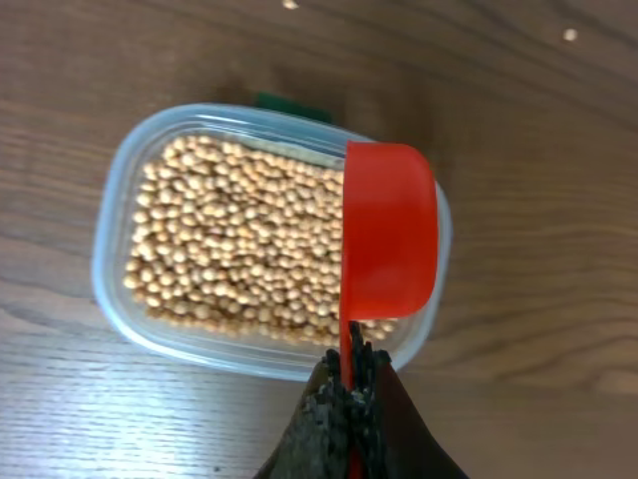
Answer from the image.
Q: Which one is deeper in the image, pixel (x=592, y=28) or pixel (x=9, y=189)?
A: pixel (x=592, y=28)
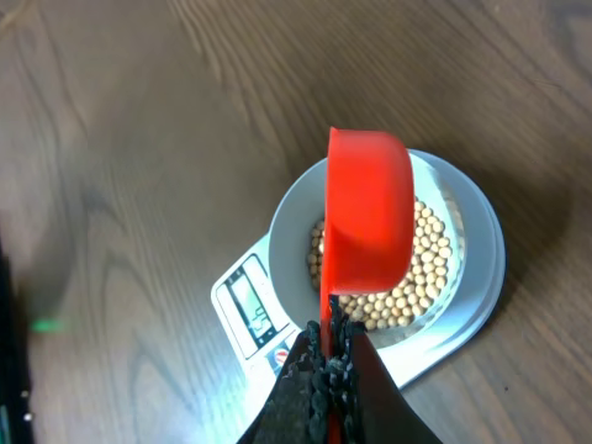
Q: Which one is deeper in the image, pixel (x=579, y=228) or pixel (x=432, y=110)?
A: pixel (x=432, y=110)
